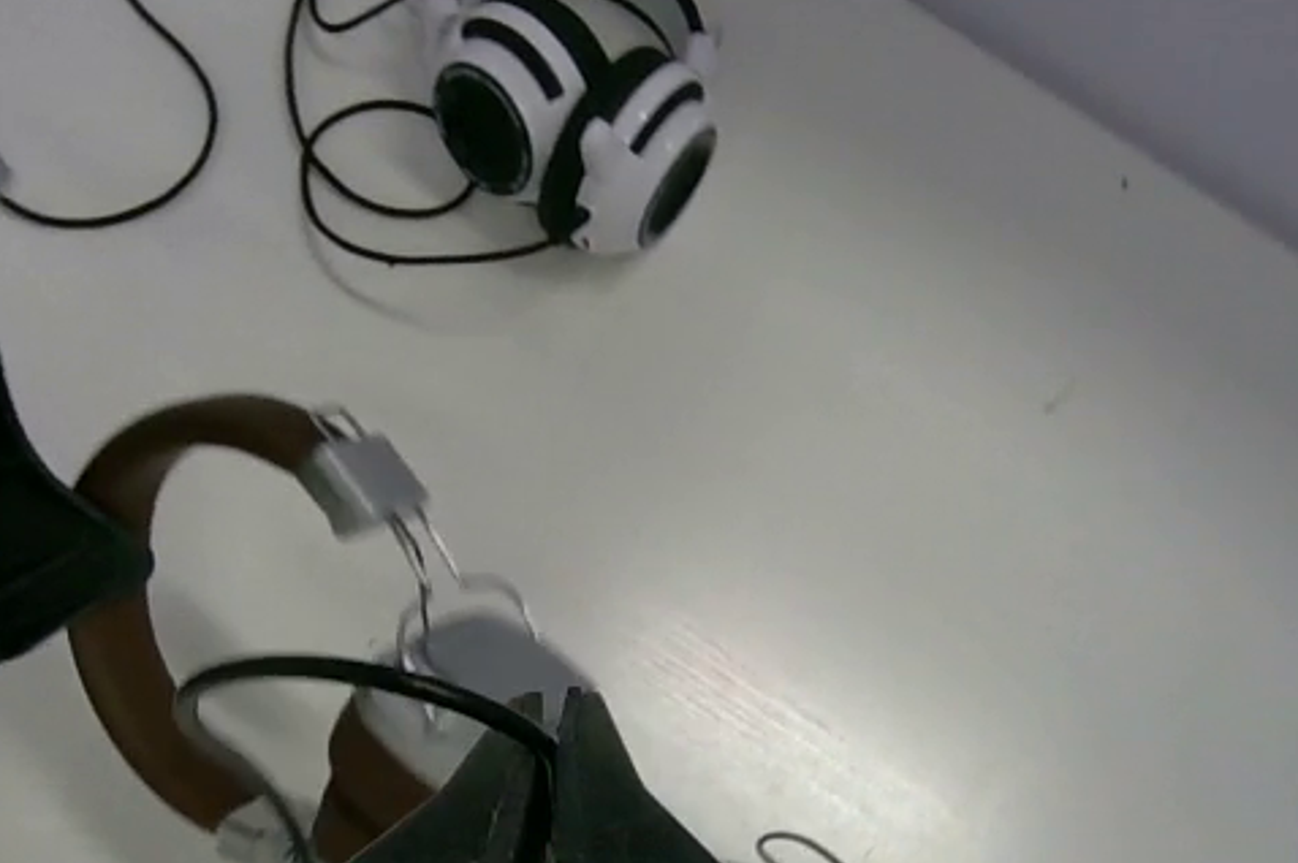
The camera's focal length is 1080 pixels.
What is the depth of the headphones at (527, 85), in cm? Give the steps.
Real size ~ 13.1 cm
Edges: (430, 85), (704, 85)
Size in the image = 704 - 430 = 274 px
Depth = focal length * real size / size in the image = 1080 * 13.1 / 274 = 51.6 cm
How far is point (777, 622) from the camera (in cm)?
52.6
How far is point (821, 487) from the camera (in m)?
0.55
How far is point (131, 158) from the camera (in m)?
0.55
